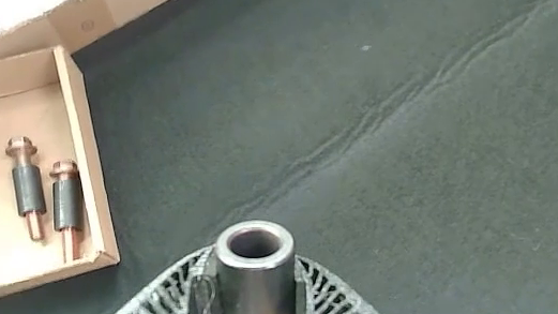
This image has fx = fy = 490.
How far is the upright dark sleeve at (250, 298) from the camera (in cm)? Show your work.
Actual size ≈ 2.1 cm
Edge pixels: (212, 298), (296, 298)
Size in the image = 296 - 212 = 84 px
Distance from the camera = focal length · actual size / size in the image = 490 · 2.1 / 84 = 12.2 cm
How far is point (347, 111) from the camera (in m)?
0.369
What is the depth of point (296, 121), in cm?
36.8
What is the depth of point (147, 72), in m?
0.383
